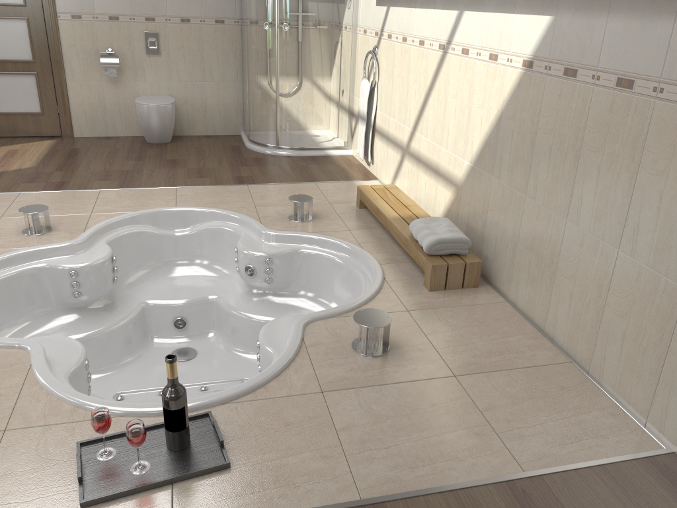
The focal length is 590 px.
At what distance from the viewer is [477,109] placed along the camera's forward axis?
292 centimetres

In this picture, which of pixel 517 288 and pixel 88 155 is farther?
pixel 88 155

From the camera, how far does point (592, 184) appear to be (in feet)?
6.96

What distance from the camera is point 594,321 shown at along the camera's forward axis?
215 centimetres

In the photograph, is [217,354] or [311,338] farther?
[217,354]

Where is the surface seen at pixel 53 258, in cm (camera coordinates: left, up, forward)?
(149, -3, 307)

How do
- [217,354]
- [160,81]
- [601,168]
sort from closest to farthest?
[601,168]
[217,354]
[160,81]

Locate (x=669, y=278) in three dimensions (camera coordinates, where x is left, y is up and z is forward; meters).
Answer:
(-1.02, -0.07, 1.80)

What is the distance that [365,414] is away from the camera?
1935 mm

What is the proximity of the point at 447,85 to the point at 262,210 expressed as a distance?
1366mm

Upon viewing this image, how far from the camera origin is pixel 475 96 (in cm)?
293

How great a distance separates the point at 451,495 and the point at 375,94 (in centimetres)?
336

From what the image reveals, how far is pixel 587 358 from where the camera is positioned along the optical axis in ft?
7.24

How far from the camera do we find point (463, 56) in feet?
9.96

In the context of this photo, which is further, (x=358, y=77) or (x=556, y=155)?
(x=358, y=77)

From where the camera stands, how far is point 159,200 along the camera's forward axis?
3.86m

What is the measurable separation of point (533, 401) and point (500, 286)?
2.81ft

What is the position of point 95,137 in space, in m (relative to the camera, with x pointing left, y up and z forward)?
(2.25, 1.07, 5.43)

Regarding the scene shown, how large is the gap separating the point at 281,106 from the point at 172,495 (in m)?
3.87

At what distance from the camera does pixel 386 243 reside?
3.32 meters

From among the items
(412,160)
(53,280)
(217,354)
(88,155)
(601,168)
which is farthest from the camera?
(88,155)

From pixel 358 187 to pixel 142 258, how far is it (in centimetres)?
144

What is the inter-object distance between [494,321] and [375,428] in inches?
36.0
